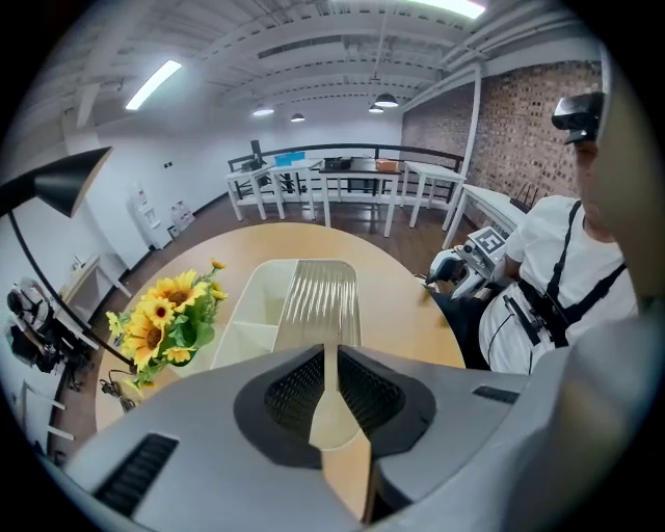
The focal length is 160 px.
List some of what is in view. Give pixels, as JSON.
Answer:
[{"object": "lid", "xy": [321, 300]}]

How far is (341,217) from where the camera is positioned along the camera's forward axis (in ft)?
8.023

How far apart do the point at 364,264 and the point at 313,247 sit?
0.164 meters

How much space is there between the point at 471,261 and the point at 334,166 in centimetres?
169.1

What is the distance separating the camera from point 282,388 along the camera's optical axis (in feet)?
0.200

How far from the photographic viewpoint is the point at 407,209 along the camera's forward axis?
8.584ft

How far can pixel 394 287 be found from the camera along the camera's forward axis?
1.167ft

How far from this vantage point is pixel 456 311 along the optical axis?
0.487 metres

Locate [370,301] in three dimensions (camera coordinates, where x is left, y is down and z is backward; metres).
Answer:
(-0.079, 0.089, -0.336)

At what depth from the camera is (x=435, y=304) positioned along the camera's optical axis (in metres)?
0.312

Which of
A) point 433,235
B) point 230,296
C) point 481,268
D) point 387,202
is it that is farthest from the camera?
point 387,202

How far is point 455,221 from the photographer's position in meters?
1.506

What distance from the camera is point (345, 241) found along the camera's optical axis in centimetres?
48.0

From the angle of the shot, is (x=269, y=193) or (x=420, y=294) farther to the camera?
(x=269, y=193)

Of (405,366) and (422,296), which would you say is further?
(422,296)

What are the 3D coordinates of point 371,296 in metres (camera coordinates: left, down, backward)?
(-0.083, 0.079, -0.344)

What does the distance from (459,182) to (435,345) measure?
2518 mm

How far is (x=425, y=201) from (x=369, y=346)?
10.546ft
